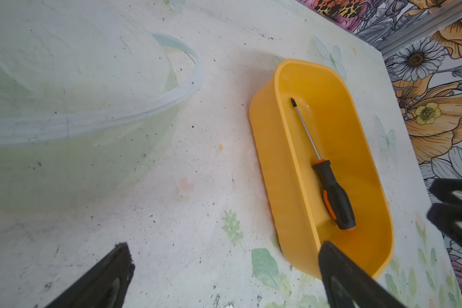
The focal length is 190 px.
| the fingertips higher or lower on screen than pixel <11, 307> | higher |
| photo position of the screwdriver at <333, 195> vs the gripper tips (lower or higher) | higher |
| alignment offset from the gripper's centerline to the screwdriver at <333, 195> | right 6.5 inches, down 4.2 inches |
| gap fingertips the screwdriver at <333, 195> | 10.1 inches |
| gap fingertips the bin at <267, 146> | 6.2 inches |
